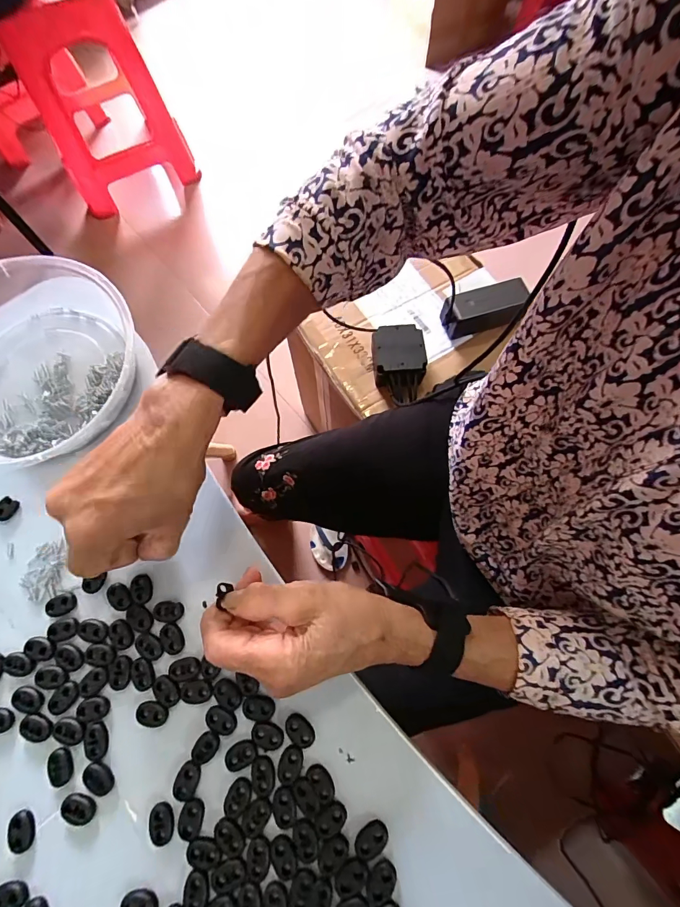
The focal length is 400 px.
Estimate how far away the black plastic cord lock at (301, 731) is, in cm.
27.2
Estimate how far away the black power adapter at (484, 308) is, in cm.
62.2
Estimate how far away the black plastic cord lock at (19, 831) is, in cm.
25.7
